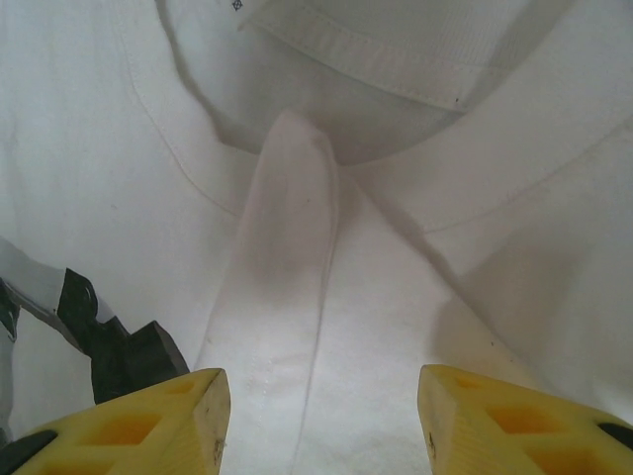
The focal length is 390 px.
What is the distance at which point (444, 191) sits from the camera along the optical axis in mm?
98

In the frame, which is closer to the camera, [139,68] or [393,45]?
[393,45]

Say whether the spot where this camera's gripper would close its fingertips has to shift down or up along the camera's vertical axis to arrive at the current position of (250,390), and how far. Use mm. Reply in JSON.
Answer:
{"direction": "down", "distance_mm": 23}

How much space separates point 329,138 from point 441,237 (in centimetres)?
4.1

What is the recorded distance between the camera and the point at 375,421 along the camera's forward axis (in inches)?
4.87

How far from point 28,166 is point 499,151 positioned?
20.8 cm

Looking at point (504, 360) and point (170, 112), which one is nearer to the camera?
point (504, 360)

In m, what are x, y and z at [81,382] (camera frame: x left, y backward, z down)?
(0.130, -0.208, 0.079)

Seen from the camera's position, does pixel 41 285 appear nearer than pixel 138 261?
No

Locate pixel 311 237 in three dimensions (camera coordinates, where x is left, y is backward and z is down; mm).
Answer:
(3, -119, 0)

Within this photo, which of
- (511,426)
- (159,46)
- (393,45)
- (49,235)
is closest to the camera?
(511,426)

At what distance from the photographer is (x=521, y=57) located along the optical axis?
8.4 centimetres

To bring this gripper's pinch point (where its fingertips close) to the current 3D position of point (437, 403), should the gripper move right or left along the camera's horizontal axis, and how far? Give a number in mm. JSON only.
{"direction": "right", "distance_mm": 24}

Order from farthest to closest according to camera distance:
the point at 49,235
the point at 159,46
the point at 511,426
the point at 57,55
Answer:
the point at 49,235 > the point at 57,55 > the point at 159,46 > the point at 511,426

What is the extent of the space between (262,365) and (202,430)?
0.067 metres

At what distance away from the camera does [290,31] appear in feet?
0.352

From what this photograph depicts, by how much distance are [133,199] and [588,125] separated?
15.2 cm

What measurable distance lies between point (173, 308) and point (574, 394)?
13.9cm

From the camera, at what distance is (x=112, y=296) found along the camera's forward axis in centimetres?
17.6

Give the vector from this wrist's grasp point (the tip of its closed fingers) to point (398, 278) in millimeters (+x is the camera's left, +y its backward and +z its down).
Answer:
(-21, -16, -24)

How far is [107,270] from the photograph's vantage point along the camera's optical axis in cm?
17.4

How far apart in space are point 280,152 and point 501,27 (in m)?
0.065

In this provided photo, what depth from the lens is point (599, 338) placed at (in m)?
0.089

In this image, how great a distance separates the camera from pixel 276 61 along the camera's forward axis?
112 millimetres

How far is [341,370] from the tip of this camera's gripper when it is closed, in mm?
34

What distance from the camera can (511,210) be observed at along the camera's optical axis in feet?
0.301

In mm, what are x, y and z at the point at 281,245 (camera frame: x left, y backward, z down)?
(12, -125, 3)
